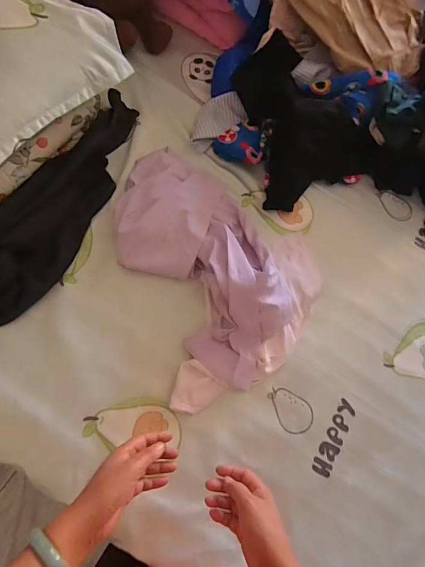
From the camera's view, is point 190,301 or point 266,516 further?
point 190,301

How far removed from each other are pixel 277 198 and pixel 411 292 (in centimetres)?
41.5

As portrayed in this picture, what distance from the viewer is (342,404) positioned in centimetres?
78.7

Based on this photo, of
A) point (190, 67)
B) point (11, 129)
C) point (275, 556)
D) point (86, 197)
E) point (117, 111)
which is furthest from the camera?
point (190, 67)

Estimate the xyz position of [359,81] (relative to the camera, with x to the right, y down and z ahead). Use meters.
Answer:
(0.369, -0.506, 0.890)

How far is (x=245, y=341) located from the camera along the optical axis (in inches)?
29.68

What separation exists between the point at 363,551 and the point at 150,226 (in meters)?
0.800

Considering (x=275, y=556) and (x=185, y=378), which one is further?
(x=185, y=378)

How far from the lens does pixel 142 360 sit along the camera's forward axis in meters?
0.742

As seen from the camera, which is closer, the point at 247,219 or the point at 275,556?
the point at 275,556

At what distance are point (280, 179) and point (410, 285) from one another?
1.403ft

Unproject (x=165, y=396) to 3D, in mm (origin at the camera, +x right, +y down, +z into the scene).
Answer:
(-96, 232, 730)

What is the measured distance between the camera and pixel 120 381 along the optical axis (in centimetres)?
72.5

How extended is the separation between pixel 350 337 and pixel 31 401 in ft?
2.280

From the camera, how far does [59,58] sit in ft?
2.153

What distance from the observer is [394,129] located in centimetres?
89.4

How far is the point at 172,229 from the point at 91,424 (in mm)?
426

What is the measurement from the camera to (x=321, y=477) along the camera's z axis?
73.9cm

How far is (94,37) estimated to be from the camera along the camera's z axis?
695 mm

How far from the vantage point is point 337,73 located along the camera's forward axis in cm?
88.0

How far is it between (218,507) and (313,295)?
50.0 centimetres

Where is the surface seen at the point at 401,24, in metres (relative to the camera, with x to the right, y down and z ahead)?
(0.475, -0.651, 0.894)

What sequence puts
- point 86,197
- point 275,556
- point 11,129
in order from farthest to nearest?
point 86,197, point 11,129, point 275,556
